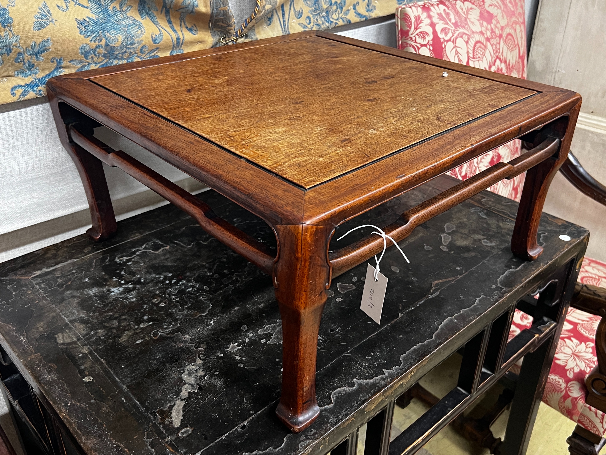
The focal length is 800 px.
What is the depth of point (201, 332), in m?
1.011
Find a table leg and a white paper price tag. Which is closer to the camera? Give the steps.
Table leg: pixel (300, 317), depth ~ 81.6 cm
White paper price tag: pixel (373, 294), depth ~ 93.4 cm
Comparison: 81.6 < 93.4
Closer: table leg
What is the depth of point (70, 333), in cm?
100.3
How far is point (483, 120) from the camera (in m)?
0.950
